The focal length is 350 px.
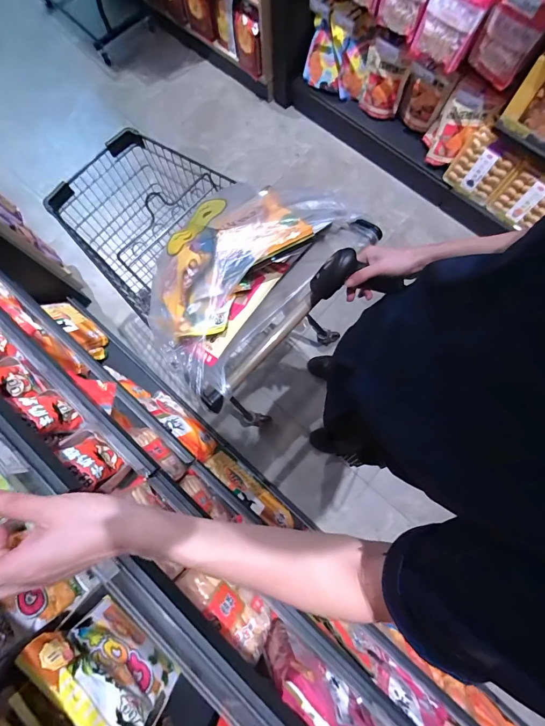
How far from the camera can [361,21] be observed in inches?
55.32

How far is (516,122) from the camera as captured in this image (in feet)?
4.051

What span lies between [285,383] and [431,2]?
140.6 centimetres

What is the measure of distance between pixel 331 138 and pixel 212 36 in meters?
0.856

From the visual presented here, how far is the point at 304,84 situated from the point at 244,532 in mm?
2109

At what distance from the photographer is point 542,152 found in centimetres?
128.9

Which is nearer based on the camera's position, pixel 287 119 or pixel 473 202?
pixel 473 202

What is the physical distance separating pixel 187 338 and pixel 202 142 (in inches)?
65.38

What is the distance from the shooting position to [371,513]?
1433mm

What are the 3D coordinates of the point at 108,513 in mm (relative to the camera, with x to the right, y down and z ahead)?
(-139, 128, 295)

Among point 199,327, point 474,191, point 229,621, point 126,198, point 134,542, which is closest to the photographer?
point 134,542

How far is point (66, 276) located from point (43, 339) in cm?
84.2

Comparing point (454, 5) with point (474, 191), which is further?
point (474, 191)

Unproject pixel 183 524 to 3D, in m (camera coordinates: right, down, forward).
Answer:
(-0.079, 0.144, 0.308)

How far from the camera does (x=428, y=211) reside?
1.695 m

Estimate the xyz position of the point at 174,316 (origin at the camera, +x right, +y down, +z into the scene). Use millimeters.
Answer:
(-193, -92, 683)

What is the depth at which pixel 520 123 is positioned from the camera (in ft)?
4.035

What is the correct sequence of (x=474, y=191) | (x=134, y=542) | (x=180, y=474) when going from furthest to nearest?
(x=474, y=191) → (x=180, y=474) → (x=134, y=542)

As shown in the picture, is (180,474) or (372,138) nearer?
(180,474)

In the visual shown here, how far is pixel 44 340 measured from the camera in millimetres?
848

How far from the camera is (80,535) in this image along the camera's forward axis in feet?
0.927

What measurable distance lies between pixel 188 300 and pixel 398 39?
1.509 metres

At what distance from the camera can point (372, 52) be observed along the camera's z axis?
1.446 metres
